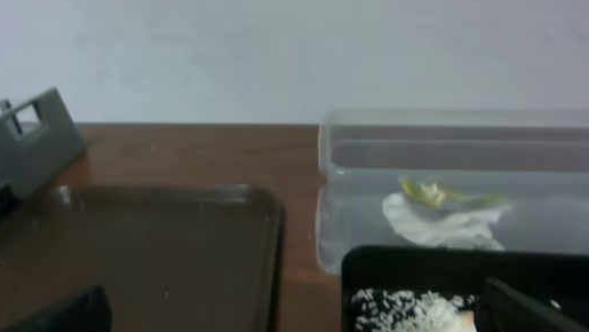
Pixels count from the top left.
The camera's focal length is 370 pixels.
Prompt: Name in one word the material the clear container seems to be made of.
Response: plastic

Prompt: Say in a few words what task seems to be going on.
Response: sorting items between containers

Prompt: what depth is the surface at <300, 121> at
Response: 61.4cm

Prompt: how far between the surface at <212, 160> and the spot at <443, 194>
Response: 31.0cm

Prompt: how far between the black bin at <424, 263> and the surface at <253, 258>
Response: 15.0cm

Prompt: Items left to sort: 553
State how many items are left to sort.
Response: 553 items

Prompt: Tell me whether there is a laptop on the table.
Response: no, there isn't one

